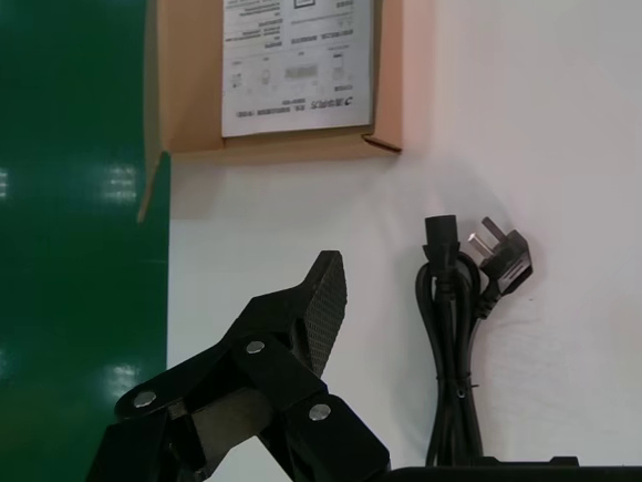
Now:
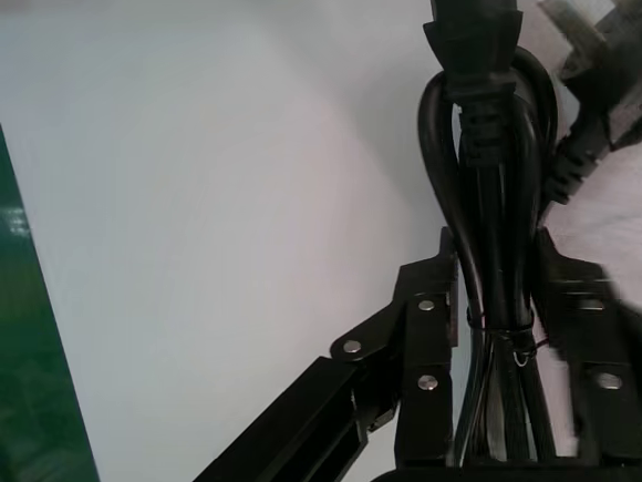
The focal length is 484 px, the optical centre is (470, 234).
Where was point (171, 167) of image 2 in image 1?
hidden
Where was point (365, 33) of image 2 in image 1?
[389, 240]
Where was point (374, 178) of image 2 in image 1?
[388, 306]
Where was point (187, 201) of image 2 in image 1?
hidden
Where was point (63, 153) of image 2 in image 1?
[211, 290]
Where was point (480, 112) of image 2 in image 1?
[442, 280]
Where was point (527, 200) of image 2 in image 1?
[456, 314]
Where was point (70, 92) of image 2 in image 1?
[226, 258]
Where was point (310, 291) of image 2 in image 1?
[347, 368]
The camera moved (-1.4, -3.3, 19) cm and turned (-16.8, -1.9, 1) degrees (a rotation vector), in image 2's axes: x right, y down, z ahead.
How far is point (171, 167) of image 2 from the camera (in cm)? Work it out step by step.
Same point in image 1: hidden, so can't triangulate
Depth ≈ 21.2 cm
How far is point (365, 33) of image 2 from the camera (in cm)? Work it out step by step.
Same point in image 1: (389, 240)
Lens distortion: small
Corrected for the turn = (389, 240) rotated by (16.8, 1.9, -1) degrees = (401, 96)
Disparity in y = 96 − 33 = 63 px
Pixels from centre = 96 − 234 = -138 px
Depth = (focal length × move down − pixels from centre × move ahead) / disparity = (484 × (-3.3) − (-138) × 19) / 63 = (-1597.2 − (-2622)) / 63 = 1024.8 / 63 = 16.3 cm
